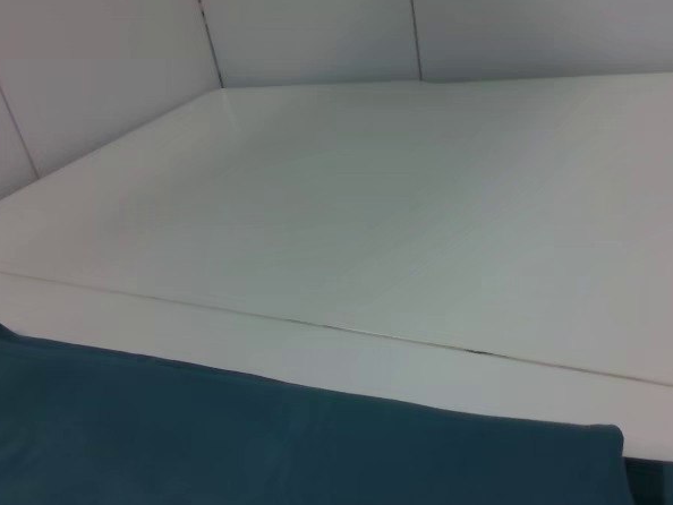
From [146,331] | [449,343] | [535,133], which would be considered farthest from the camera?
[535,133]

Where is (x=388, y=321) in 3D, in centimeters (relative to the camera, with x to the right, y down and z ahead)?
(3.7, 5.0, 49.5)

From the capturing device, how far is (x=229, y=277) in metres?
0.601

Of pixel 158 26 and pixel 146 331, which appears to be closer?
pixel 146 331

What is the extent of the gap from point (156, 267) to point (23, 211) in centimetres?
31.4

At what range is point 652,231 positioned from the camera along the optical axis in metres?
0.536

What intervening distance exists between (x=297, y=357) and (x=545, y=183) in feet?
1.027

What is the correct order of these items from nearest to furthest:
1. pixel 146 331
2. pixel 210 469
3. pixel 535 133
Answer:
pixel 210 469 < pixel 146 331 < pixel 535 133

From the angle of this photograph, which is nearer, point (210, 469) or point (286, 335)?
point (210, 469)

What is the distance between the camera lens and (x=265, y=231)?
26.54 inches

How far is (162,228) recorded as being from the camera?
729 mm

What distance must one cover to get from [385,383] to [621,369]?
14.0 centimetres

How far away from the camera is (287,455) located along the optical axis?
38.9 cm

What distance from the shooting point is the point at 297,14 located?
3.535 ft

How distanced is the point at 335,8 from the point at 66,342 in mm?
690

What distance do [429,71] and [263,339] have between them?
63.8cm

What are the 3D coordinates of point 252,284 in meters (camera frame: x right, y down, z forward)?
(-0.072, 0.027, 0.583)

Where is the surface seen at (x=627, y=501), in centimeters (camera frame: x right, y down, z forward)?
(13.2, 11.3, 31.2)

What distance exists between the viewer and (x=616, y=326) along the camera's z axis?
1.445ft

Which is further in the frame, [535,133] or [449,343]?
[535,133]

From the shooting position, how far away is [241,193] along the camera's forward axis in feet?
2.548

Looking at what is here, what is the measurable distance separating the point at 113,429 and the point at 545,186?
1.409 ft

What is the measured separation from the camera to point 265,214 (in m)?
0.711
